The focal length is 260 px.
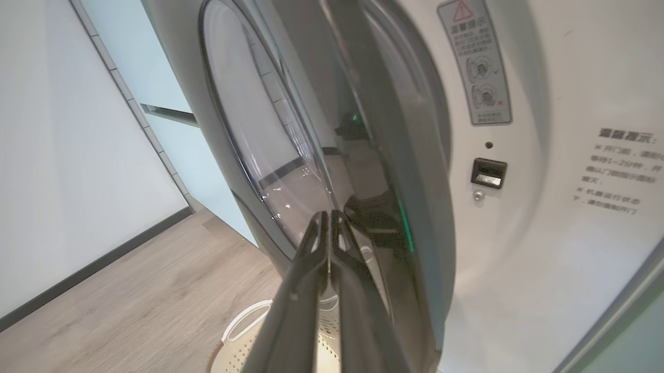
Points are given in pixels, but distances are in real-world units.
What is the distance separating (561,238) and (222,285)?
0.843 metres

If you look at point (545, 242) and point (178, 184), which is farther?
point (178, 184)

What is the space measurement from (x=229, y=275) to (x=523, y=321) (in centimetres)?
80.0

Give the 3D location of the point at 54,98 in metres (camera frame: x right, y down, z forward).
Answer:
(-0.935, -0.295, 0.809)

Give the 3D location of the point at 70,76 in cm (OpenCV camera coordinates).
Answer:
(-89.9, -37.5, 82.8)

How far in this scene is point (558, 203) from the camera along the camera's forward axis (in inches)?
5.85

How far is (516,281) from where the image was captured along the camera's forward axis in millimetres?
201

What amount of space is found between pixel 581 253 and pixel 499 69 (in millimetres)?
127

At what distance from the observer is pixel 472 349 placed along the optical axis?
0.296m

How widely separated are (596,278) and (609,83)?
0.419 feet

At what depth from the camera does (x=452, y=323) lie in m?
0.294

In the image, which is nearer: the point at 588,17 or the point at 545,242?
the point at 588,17

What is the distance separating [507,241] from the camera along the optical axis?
195mm

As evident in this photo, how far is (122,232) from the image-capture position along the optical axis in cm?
103.0

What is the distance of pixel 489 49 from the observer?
142 millimetres

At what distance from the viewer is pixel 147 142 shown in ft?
3.344

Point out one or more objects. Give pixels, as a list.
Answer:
- washing machine door (394, 155)

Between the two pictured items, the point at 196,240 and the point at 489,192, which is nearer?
the point at 489,192
